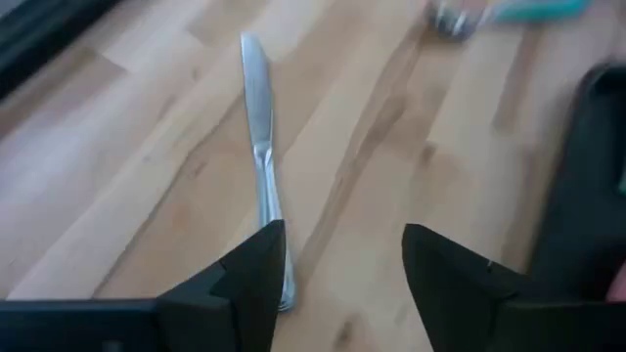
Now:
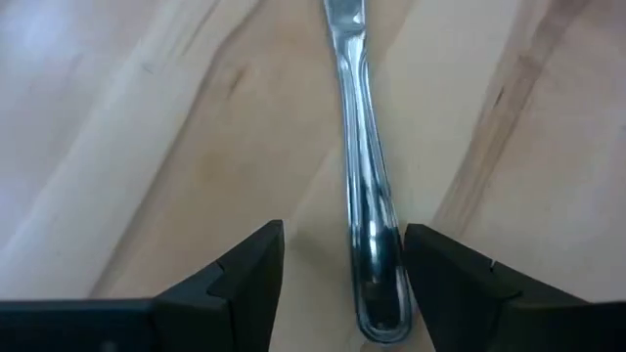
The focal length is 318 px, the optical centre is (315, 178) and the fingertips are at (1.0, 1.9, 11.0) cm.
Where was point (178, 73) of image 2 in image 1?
[164, 163]
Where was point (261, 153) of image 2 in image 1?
[211, 209]
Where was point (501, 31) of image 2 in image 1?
[342, 149]
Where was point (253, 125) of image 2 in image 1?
[208, 194]
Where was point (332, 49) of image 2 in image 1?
[254, 155]
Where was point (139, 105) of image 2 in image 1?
[138, 180]
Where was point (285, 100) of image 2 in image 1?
[227, 180]
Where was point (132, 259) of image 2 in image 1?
[124, 272]
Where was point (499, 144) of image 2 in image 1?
[340, 206]
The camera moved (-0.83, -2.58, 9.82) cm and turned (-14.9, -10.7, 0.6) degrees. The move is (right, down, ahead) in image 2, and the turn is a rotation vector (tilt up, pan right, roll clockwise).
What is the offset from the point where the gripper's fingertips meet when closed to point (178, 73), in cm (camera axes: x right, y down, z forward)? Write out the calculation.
In image 1: (164, 163)
Lens distortion: small
With the camera's turn undone = (164, 163) rotated by (14.9, 10.7, -0.6) degrees = (226, 82)
Parallax in x = 226 - 178 = 48 px
Pixels from centre = 226 - 315 = -89 px
Depth = (focal length * move right - pixels from centre * move ahead) / parallax = (318 * (-0.83) - (-89) * 9.82) / 48 = (-263.94 - (-873.98)) / 48 = 610.04 / 48 = 12.7 cm
Right of the camera = (x - centre x) * depth / focal length = (178 - 315) * 12.7 / 318 = -5.5 cm
Down from the camera = (y - centre y) * depth / focal length = (73 - 178) * 12.7 / 318 = -4.2 cm
From the fingertips = (right, down, depth) - fingertips = (-5.5, -4.2, 12.7) - (1.0, 1.9, 11.0) = (-6.5, -6.1, 1.7) cm
Between the fingers? no
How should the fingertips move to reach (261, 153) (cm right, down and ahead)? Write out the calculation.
In image 1: (211, 209)
Lens distortion: small
With the camera's turn undone = (211, 209) rotated by (14.9, 10.7, -0.6) degrees = (273, 127)
Parallax in y = 127 - 153 = -26 px
Pixels from centre = 127 - 178 = -51 px
Depth = (focal length * move down - pixels from centre * move ahead) / parallax = (318 * (-2.58) - (-51) * 9.82) / (-26) = (-820.44 - (-500.82)) / (-26) = -319.62 / (-26) = 12.3 cm
Right of the camera = (x - centre x) * depth / focal length = (261 - 315) * 12.3 / 318 = -2.1 cm
Down from the camera = (y - centre y) * depth / focal length = (153 - 178) * 12.3 / 318 = -1.0 cm
From the fingertips = (right, down, depth) - fingertips = (-2.1, -1.0, 12.3) - (1.0, 1.9, 11.0) = (-3.1, -2.9, 1.3) cm
Between the fingers? no
